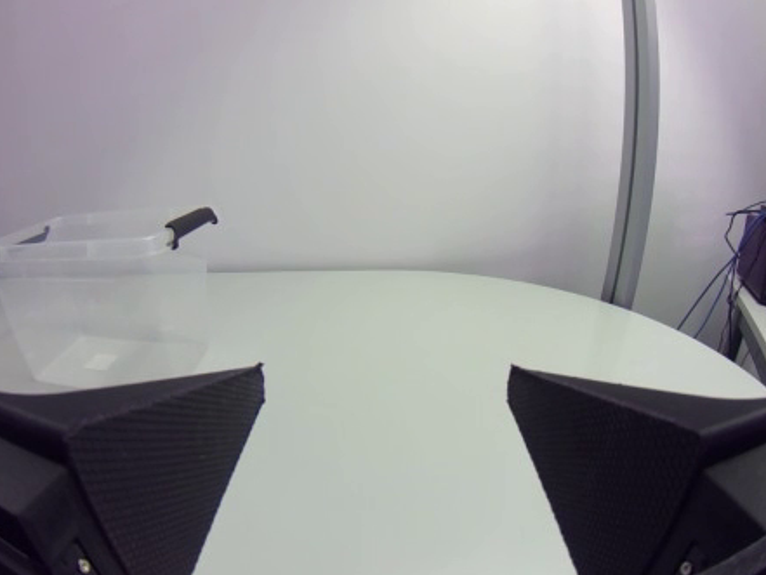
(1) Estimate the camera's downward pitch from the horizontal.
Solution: 20°
